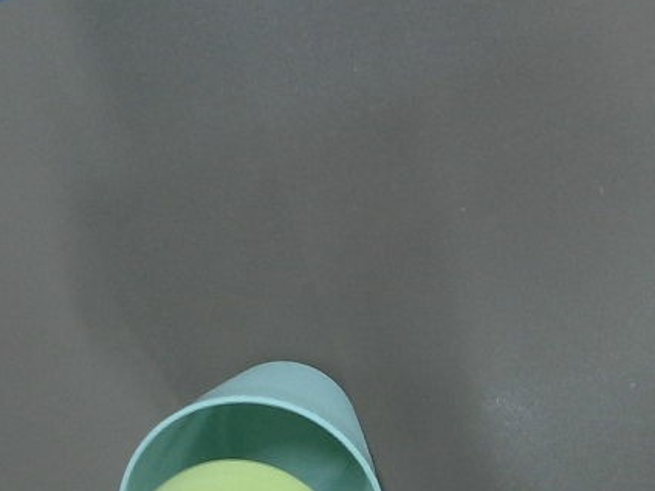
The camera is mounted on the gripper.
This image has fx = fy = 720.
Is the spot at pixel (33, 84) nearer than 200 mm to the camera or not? No.
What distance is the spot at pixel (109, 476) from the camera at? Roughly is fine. 289 mm from the camera.
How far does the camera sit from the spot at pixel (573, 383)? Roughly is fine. 276 mm.
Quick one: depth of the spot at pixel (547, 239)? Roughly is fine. Roughly 273 mm.
